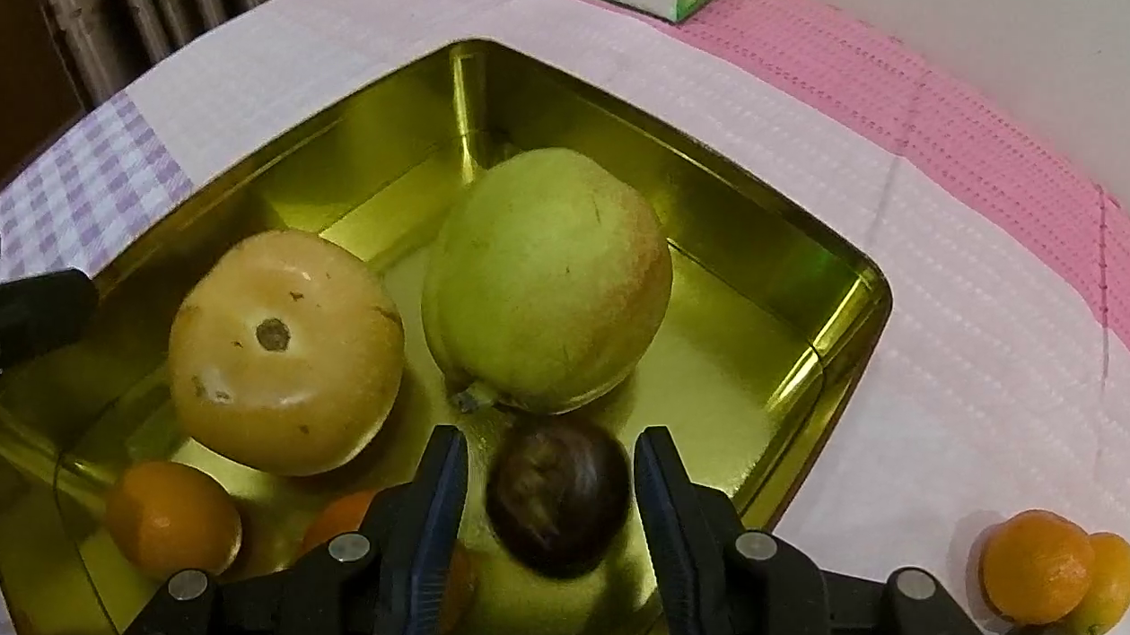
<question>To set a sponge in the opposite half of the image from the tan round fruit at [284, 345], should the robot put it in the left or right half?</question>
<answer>Right</answer>
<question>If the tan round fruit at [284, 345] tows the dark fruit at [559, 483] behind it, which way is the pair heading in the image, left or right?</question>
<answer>Left</answer>
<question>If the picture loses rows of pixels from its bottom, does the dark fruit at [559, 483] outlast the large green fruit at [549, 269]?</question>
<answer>No</answer>
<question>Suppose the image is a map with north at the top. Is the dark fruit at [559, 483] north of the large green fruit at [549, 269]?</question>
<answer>No</answer>
